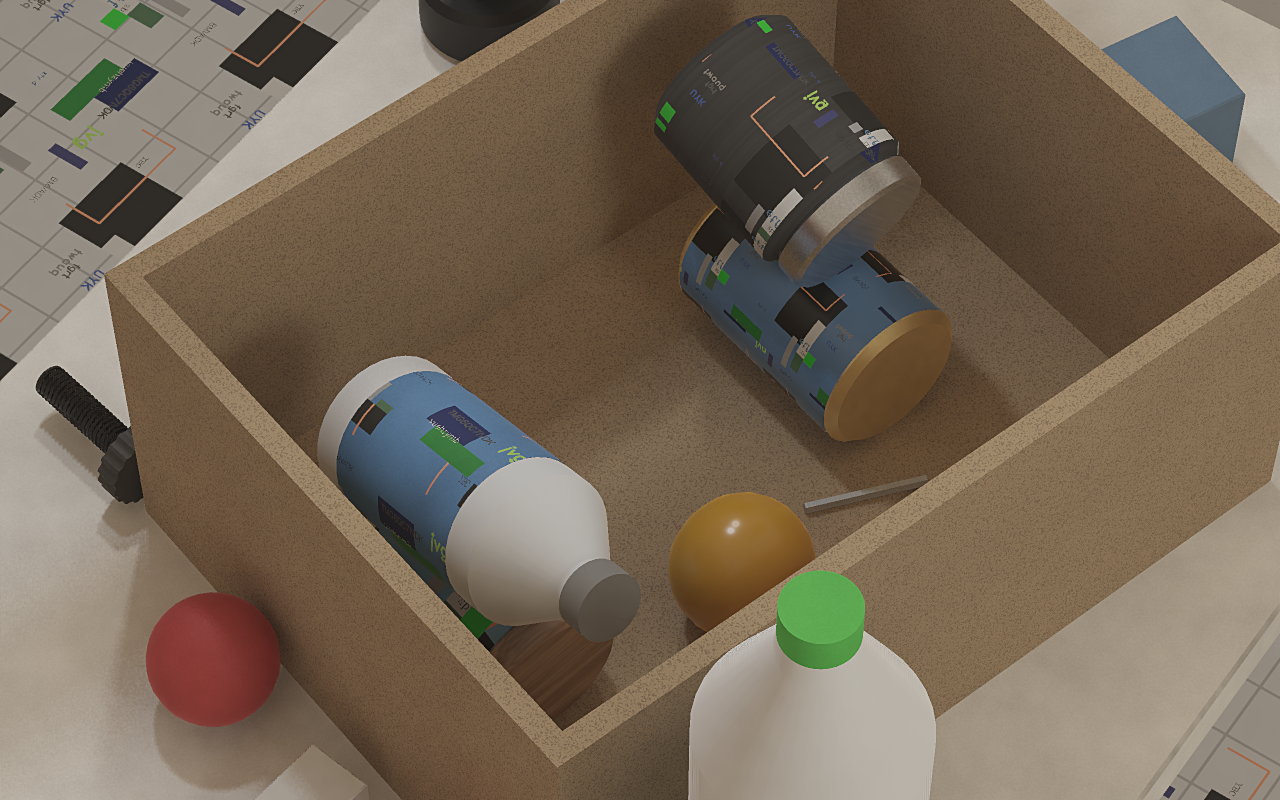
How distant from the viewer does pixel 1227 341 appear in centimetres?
161.0

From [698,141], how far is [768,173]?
3.7 centimetres

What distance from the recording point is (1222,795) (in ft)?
8.364

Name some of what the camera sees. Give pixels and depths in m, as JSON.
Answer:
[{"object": "can", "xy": [823, 331], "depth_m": 1.706}, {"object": "jar", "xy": [786, 149], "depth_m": 1.658}]

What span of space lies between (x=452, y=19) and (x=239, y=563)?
13.17 inches

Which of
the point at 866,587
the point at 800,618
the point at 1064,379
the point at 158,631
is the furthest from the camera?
the point at 1064,379

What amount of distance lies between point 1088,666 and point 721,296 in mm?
231

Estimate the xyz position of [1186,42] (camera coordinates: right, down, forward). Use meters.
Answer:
(0.254, -0.166, 1.824)

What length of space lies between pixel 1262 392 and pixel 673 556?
26.1 centimetres

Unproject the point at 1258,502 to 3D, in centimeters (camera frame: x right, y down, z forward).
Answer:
(27.4, 4.5, 173.8)

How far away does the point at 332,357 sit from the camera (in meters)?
1.730

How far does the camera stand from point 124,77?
2915 millimetres

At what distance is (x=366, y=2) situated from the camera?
2.959 metres

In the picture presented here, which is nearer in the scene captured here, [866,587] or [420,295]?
[866,587]

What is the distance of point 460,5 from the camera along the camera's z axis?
73.46 inches

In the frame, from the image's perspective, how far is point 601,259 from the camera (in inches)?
71.47

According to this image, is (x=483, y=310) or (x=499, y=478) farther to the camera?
(x=483, y=310)

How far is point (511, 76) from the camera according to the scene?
1.677 meters
